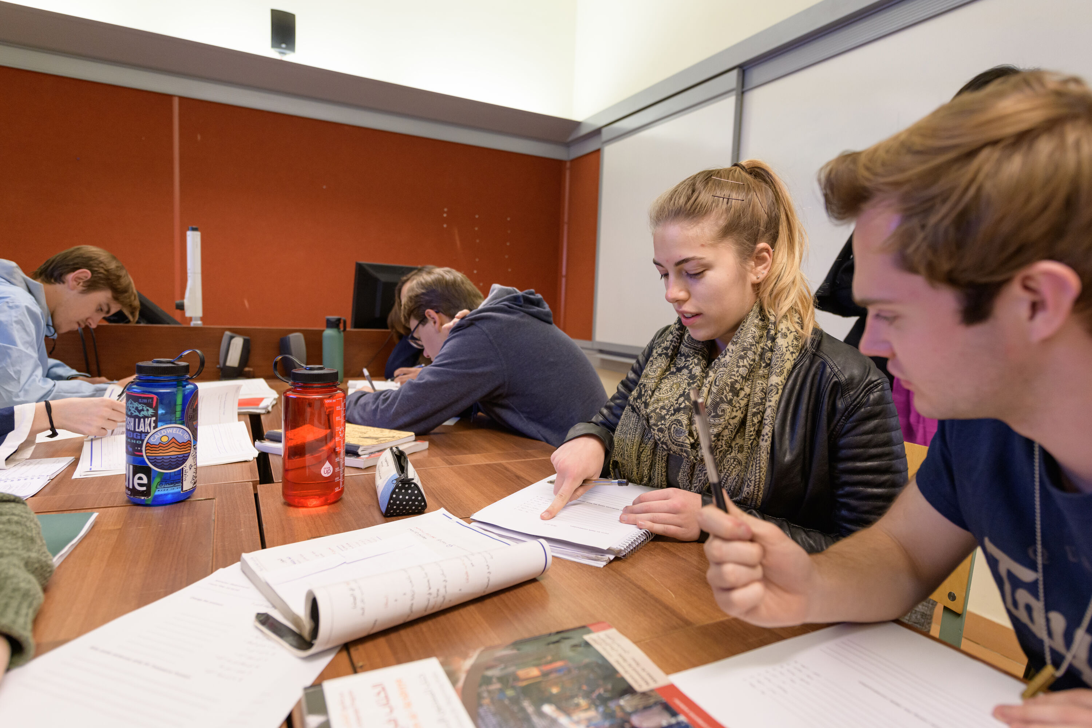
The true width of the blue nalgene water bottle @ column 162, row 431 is 3.7 in.
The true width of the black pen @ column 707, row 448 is 0.4 in.
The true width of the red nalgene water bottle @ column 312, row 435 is 3.4 in.
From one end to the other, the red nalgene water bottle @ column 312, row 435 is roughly 7.7 in.
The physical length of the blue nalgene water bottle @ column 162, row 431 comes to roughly 7.6 in.
